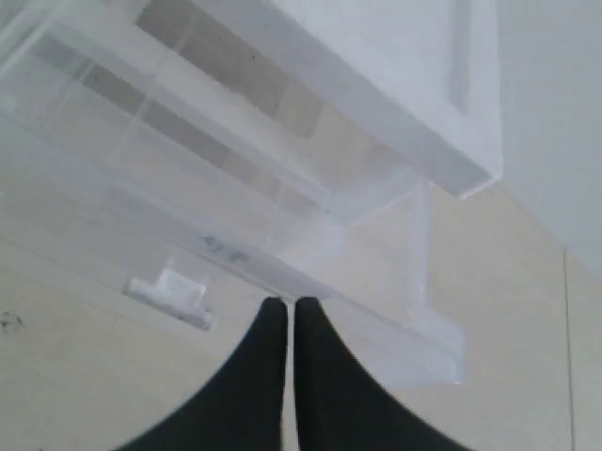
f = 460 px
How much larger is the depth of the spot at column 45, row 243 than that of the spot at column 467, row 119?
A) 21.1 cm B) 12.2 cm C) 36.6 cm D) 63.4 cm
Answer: B)
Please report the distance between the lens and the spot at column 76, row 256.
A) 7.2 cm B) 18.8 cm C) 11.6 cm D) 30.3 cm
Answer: D)
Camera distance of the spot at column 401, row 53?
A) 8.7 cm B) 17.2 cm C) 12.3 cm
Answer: B)
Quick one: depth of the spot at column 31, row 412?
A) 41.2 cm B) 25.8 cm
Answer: B)
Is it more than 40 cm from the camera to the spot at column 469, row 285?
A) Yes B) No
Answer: A)
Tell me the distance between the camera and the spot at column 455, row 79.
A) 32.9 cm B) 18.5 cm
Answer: B)
